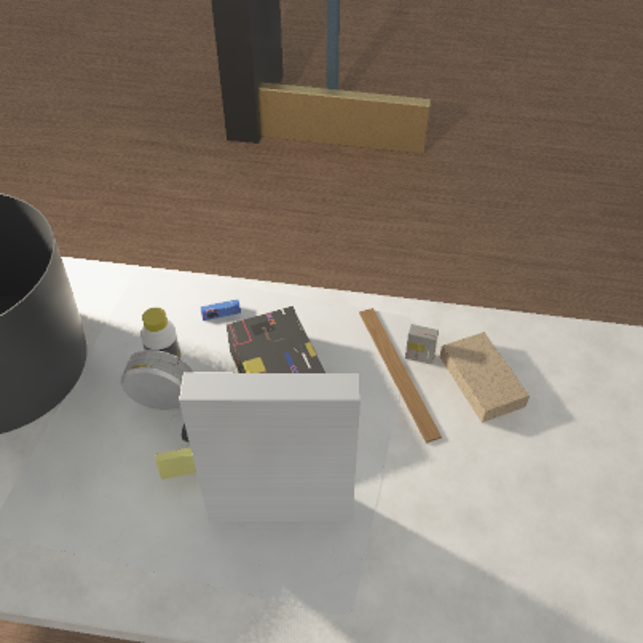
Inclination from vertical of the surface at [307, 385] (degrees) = 90°
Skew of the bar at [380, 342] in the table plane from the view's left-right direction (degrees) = 71°
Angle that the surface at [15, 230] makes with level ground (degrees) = 89°
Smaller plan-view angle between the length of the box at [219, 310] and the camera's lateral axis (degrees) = 16°
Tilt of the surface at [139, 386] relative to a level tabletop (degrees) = 90°
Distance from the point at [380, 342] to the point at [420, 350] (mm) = 63 millimeters
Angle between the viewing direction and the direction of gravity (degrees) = 41°
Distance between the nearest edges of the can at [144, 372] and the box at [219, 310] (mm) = 120 millimeters
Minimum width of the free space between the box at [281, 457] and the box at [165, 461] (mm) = 37 millimeters
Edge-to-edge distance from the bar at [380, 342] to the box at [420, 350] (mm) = 7 millimeters
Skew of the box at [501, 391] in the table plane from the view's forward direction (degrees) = 22°
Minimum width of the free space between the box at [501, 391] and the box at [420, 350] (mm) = 7 millimeters
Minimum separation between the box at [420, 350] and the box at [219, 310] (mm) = 241 millimeters
